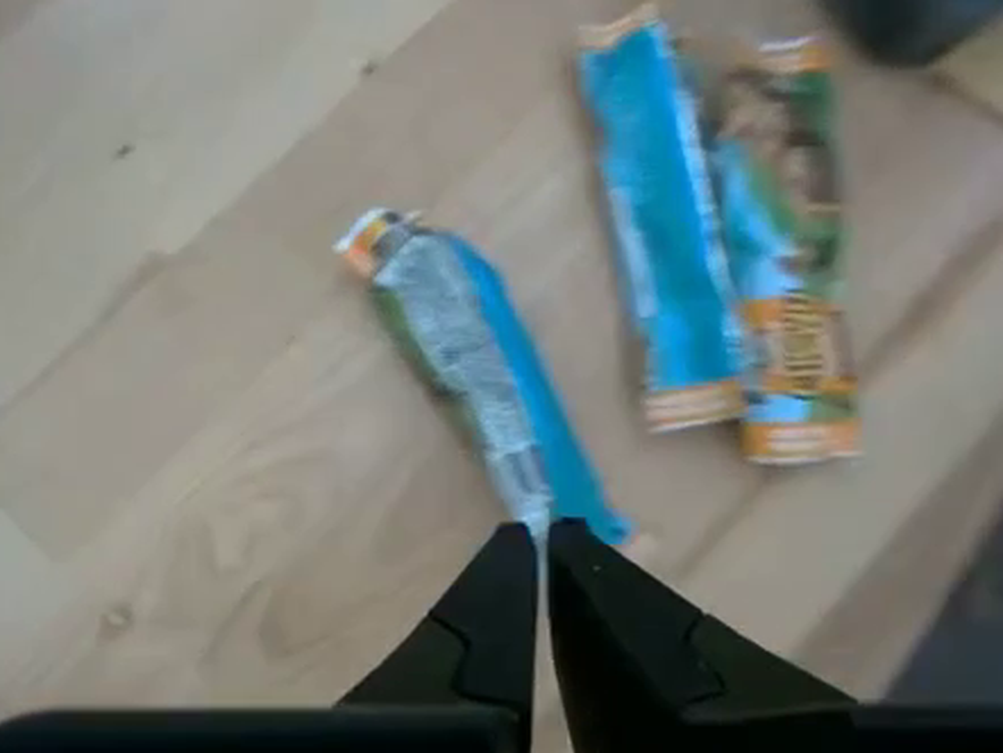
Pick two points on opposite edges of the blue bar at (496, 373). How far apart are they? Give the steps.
True size ≈ 3.1 cm
Edges: (454, 402), (536, 348)
Size in pixels = √((536 − 454)² + (402 − 348)²) = 98 px
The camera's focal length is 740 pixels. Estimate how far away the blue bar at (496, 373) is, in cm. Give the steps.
Distance = focal length × true size ÷ size in pixels = 740 × 3.1 ÷ 98 = 23.4 cm
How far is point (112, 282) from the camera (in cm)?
24.4
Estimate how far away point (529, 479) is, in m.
0.225
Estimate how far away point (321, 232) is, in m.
0.250
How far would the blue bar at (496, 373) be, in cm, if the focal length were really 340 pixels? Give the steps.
Distance = focal length × true size ÷ size in pixels = 340 × 3.1 ÷ 98 = 10.8 cm
